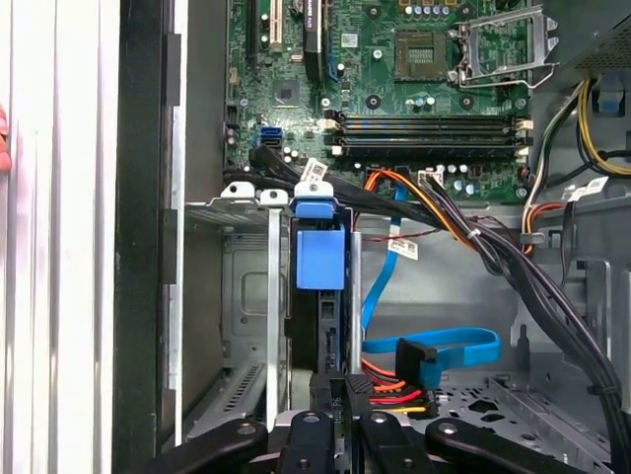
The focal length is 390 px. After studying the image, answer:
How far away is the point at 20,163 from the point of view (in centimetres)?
34.7

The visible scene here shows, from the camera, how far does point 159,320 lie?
6.39 inches

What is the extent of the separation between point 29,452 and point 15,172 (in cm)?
24.8

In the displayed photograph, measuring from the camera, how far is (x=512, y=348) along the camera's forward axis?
32.5cm

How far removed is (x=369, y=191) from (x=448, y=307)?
14.4cm

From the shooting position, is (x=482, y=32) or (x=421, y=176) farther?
(x=482, y=32)

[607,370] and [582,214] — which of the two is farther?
[582,214]

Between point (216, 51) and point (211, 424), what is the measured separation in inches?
10.11

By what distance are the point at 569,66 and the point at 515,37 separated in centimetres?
5.6

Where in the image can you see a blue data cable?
(455, 355)

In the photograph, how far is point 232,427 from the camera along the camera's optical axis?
103mm

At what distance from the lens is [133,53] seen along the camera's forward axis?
0.535 ft

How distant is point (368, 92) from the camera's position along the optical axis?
319 millimetres

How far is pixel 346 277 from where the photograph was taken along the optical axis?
7.20 inches

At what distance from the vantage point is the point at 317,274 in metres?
0.175

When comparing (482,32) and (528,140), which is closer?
(528,140)

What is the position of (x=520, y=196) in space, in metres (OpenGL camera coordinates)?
(0.166, 0.037, -0.312)

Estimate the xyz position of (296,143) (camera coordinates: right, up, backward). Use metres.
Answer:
(-0.014, 0.081, -0.319)
